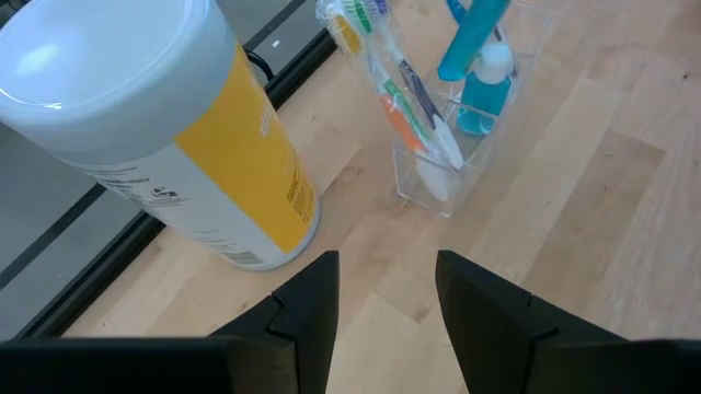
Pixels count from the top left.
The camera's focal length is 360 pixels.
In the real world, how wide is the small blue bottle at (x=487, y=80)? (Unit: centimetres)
3.5 centimetres wide.
